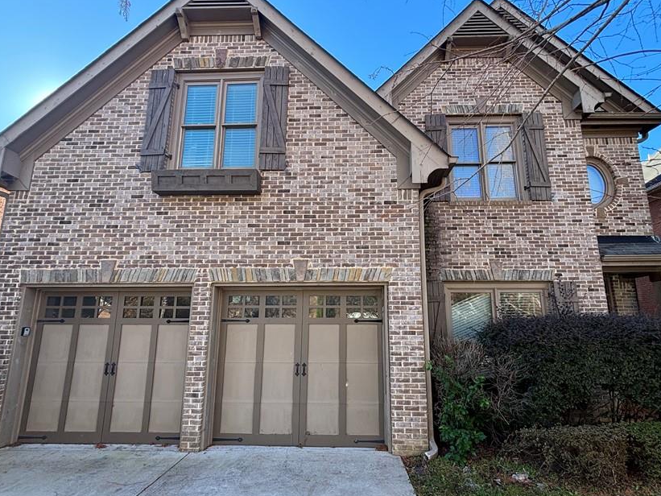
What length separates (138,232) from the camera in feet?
20.6

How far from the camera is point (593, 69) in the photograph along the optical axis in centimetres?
825

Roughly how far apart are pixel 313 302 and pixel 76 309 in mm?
4000

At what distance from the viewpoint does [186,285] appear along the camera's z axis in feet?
19.9

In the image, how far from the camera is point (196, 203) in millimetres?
6372

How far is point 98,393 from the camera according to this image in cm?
599

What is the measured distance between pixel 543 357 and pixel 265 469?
405cm

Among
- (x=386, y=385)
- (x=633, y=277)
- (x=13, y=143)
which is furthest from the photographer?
(x=633, y=277)

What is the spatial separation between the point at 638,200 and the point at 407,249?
6.20 meters

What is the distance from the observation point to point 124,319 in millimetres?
6232

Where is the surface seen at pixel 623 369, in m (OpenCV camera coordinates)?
(3.93, 1.64, 4.78)

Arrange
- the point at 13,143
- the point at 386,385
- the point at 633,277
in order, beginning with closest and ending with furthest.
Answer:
the point at 386,385 → the point at 13,143 → the point at 633,277

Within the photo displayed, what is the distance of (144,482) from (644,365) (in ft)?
21.6

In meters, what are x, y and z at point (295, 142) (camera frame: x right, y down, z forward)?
(-0.61, -1.83, 6.60)

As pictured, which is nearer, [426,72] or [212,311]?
[212,311]

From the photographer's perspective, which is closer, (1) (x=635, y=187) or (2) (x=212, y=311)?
(2) (x=212, y=311)

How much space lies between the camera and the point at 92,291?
6.37m

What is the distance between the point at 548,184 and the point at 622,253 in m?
1.94

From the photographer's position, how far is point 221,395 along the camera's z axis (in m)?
5.88

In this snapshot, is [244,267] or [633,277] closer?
[244,267]

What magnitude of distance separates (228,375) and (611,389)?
18.3ft

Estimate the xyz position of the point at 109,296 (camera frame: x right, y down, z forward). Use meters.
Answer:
(-3.70, 0.83, 6.34)

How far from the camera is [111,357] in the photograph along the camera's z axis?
240 inches
